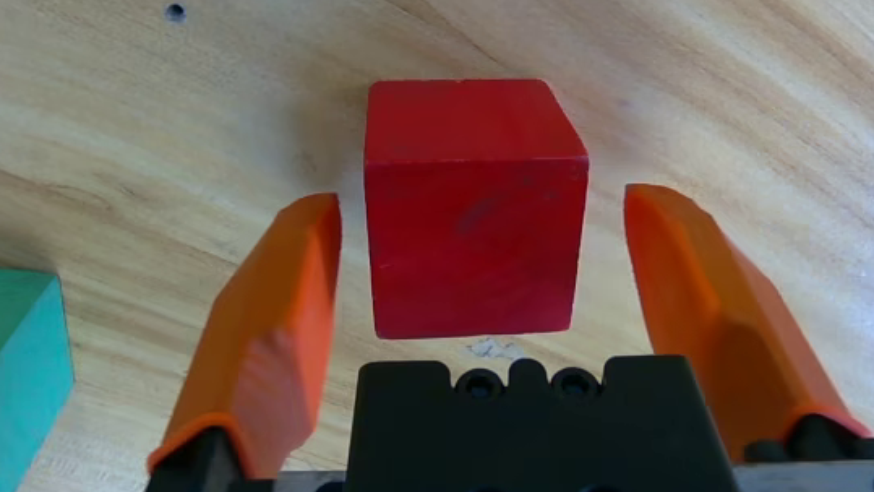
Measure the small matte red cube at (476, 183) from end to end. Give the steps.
True size ~ 5.4 cm
Opposite edges: (474, 80), (479, 333)
Apparent size = sqrt((479 - 474)**2 + (333 - 80)**2) = 253 px
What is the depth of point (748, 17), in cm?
14.5
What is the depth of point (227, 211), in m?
0.158
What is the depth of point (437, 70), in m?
0.145
